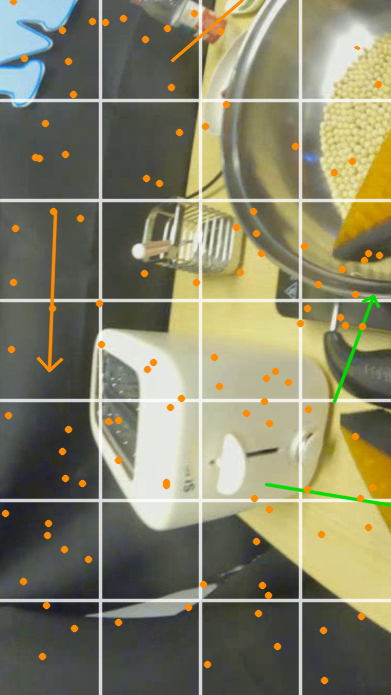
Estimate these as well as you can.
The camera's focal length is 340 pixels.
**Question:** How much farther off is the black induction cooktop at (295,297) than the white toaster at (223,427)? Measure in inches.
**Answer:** Looks like 2.3 in.

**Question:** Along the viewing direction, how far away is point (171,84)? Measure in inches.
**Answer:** Somewhere near 21.6 in.

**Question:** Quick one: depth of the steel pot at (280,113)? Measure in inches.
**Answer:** 8.9 in, roughly.

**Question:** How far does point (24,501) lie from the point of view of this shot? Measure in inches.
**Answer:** That's 17.9 in.

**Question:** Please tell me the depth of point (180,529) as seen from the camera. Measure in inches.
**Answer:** Somewhere near 23.8 in.

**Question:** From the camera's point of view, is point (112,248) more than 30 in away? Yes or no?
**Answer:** No

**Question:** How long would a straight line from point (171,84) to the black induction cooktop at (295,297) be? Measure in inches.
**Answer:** My estimate is 24.0 in.

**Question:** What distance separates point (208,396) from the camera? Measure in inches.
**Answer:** Looks like 7.7 in.

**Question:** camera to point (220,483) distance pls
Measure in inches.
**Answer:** Somewhere near 8.0 in.

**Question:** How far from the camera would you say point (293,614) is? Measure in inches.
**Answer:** The camera is 17.2 in from point (293,614).

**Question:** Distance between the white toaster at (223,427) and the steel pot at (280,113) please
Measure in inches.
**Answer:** That's roughly 10.0 in.

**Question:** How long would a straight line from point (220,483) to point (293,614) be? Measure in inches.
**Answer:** They're about 19.3 in apart.

